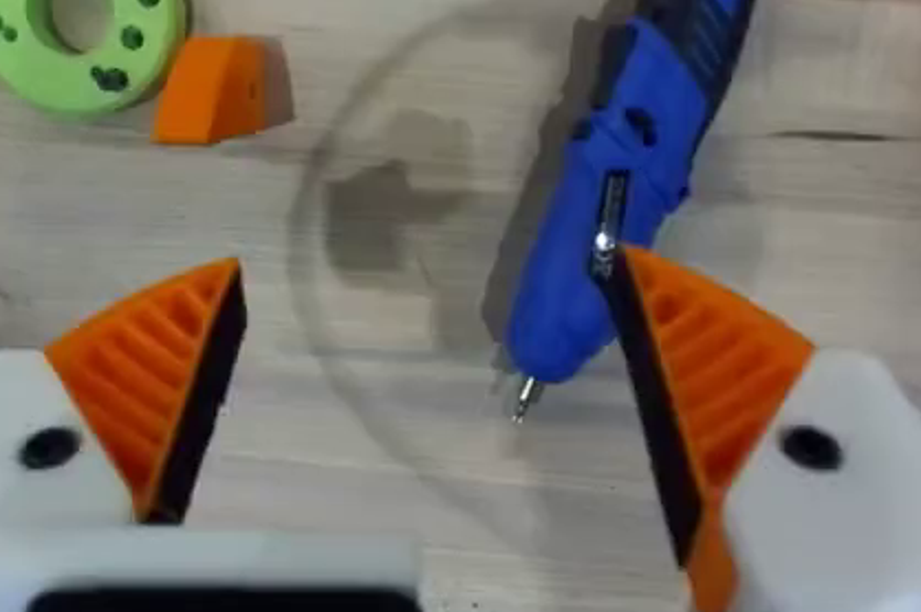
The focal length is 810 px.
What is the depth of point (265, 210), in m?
0.375
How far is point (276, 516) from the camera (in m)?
0.404
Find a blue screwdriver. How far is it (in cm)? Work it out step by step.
Pixel: (673, 49)
Endpoints: (567, 143), (689, 186)
Size in pixels = √((689 - 567)² + (186 - 143)²) = 129 px
Actual size ≈ 5.3 cm
Depth = focal length × actual size / size in pixels = 810 × 5.3 / 129 = 33.3 cm
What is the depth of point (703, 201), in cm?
36.6
